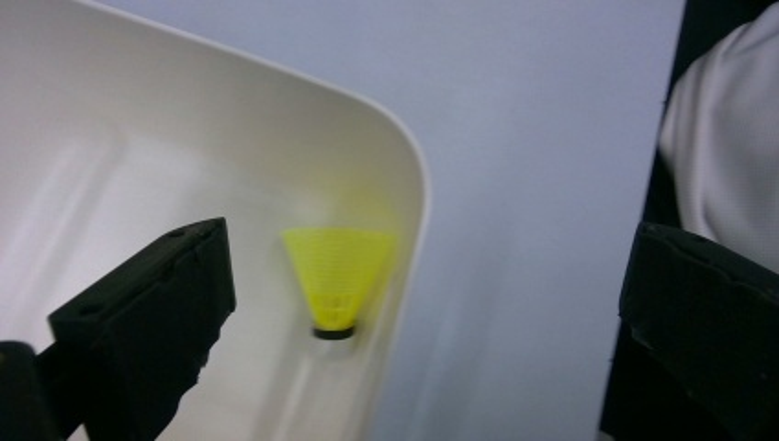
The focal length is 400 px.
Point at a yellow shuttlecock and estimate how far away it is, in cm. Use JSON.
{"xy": [342, 256], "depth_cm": 25.8}
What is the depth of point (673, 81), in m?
0.364
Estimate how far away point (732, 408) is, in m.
0.066
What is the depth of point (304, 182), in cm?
27.7
